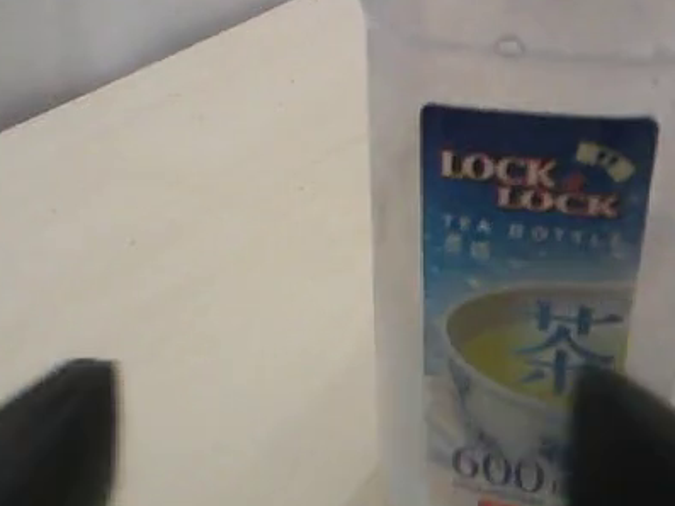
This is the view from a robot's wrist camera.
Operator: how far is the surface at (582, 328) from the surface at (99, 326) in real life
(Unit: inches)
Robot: 7.9 in
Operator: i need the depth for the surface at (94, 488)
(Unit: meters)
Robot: 0.114 m
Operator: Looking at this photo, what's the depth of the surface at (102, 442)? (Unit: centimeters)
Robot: 11.7 cm
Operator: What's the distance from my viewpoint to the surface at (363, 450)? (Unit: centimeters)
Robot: 25.0 cm
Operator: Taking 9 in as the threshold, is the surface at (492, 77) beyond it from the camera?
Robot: no
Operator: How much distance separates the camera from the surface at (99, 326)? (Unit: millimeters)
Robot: 307 mm
